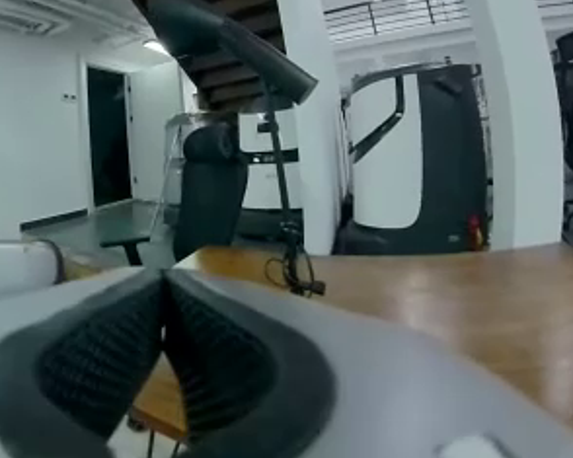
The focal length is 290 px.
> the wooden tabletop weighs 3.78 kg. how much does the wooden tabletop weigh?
3.78 kg
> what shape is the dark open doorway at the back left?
a tall rectangle
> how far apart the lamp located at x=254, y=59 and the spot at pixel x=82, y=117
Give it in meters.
Approx. 3.75 m.
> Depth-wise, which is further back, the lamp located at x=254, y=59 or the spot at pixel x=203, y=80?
The spot at pixel x=203, y=80.
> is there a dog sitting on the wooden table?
no, there isn't
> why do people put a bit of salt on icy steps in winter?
salt lowers the freezing point of water, so the ice melts and the steps get less slippery.
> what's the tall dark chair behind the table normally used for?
sitting on
